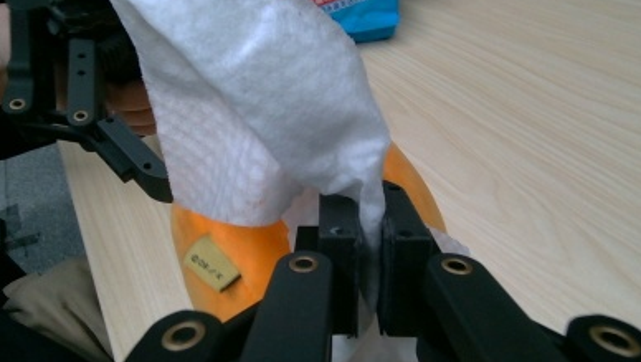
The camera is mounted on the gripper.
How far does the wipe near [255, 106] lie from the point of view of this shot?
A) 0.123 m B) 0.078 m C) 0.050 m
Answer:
B)
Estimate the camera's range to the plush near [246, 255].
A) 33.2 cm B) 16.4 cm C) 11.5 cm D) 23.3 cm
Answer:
C)
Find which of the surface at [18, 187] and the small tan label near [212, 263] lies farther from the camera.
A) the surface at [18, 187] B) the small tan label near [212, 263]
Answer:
A)
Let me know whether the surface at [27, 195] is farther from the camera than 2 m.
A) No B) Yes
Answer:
A)
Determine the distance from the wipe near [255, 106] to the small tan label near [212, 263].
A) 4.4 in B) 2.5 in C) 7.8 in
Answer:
B)
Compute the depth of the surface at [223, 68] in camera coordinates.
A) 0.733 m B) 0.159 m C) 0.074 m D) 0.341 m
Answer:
C)
